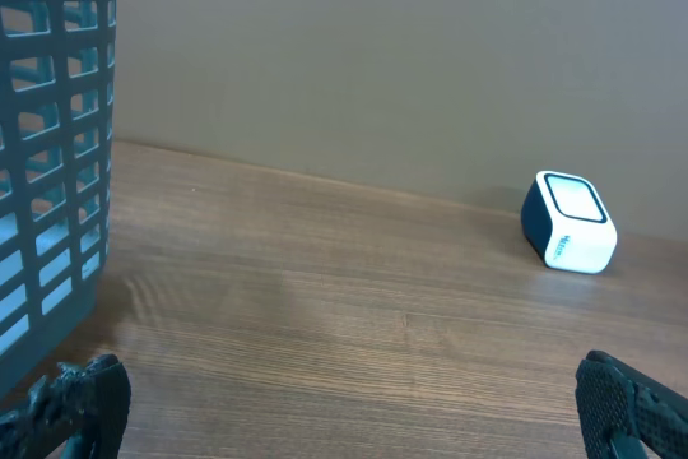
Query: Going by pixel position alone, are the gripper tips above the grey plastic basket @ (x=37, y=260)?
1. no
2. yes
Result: 1
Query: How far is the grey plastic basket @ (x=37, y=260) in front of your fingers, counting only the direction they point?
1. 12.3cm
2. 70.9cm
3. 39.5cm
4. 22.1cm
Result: 1
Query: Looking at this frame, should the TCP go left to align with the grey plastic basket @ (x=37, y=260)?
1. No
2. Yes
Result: 2
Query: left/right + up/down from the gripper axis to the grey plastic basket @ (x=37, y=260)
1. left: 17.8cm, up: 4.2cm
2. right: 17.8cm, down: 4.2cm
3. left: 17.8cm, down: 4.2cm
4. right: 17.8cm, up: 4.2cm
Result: 3
